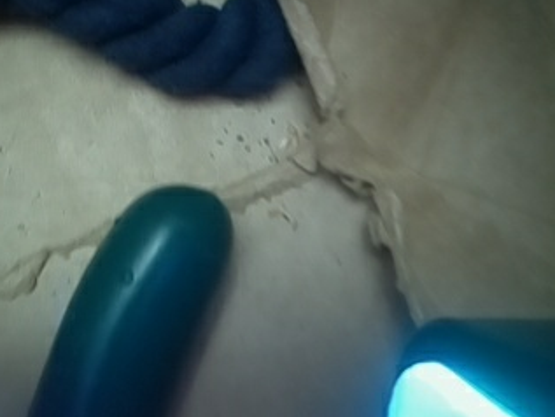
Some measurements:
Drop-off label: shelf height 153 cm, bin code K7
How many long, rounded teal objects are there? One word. One
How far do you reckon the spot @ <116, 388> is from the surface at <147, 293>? 0.016 m
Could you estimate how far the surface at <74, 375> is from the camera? 0.091 m
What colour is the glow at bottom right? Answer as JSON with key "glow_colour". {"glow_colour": "cyan"}
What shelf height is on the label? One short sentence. The shelf height is 153 cm.
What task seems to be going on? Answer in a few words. Unclear, perhaps reaching for a rope
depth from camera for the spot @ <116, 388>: 0.093 m
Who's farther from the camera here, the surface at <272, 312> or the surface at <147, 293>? the surface at <272, 312>
